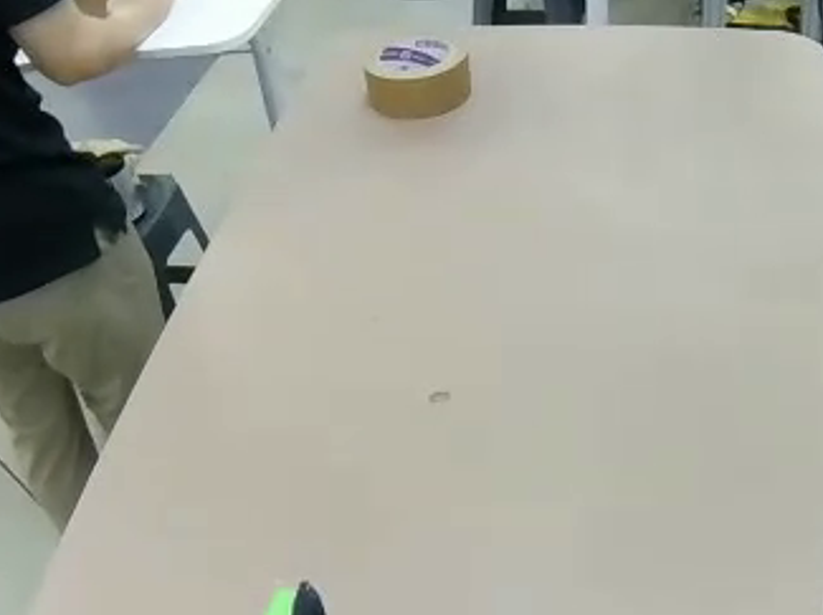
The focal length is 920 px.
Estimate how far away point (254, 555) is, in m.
0.558
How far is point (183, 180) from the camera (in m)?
2.541
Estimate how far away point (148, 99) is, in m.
2.928
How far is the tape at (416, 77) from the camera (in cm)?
93.8
